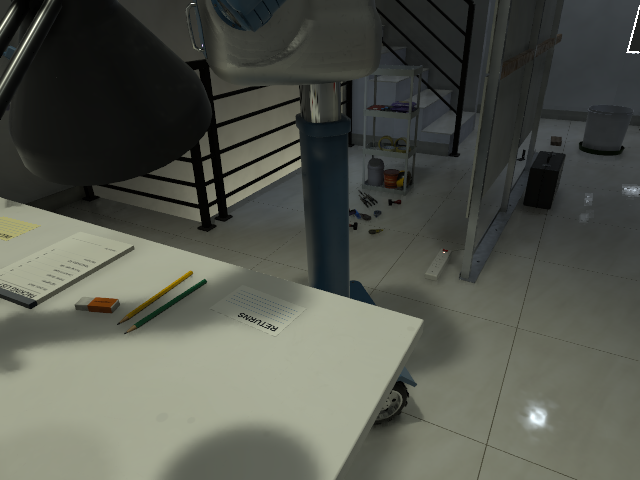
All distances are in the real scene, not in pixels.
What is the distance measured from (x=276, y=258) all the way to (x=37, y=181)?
167.1 centimetres

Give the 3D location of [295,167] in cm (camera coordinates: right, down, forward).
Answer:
(-29.6, -87.5, 546.8)

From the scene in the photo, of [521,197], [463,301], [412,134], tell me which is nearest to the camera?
[463,301]

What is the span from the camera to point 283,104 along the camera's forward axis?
303.8cm

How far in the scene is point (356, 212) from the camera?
275.0cm

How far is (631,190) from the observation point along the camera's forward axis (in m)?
3.007

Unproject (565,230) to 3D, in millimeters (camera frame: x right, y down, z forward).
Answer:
(1358, -53, 2507)

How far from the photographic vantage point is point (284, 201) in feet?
9.741

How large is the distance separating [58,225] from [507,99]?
77.16 inches

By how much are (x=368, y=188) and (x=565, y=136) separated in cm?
233.7

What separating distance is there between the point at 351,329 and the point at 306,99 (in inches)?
25.45

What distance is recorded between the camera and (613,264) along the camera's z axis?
2176 mm

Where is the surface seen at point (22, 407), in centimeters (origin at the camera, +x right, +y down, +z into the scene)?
(-34.3, 19.3, 52.3)

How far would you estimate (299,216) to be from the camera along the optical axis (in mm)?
2752

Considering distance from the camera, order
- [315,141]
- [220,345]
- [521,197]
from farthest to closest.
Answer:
[521,197]
[315,141]
[220,345]

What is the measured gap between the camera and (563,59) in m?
4.596

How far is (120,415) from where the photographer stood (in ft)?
1.671

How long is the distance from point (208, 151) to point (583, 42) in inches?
149.37

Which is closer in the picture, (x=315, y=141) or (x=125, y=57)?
(x=125, y=57)

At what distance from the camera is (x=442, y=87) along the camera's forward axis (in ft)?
14.479

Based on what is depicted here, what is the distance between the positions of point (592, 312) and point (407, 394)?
1.002 meters

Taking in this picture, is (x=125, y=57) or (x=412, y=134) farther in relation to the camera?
(x=412, y=134)

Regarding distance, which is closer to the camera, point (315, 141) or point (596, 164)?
point (315, 141)
